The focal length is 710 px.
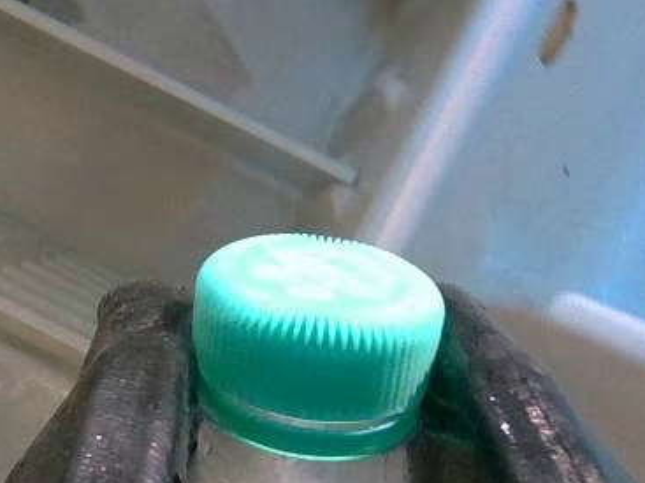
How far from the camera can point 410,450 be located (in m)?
0.085

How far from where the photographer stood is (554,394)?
7.3cm

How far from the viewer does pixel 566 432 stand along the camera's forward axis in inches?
2.65

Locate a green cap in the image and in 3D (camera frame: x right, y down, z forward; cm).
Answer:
(317, 332), at (-0.1, 0.9, 7.2)

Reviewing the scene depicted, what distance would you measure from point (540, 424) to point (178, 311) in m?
0.043

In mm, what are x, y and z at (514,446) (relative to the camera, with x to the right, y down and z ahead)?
(17, 19, 65)

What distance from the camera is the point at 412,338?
0.249ft

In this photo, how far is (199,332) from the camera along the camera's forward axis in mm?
79

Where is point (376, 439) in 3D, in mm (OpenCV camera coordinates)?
(6, 22, 79)

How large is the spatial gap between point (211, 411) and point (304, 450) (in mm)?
11

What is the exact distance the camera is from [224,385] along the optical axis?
76mm

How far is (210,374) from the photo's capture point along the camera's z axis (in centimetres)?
7.7

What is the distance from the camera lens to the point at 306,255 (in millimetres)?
88
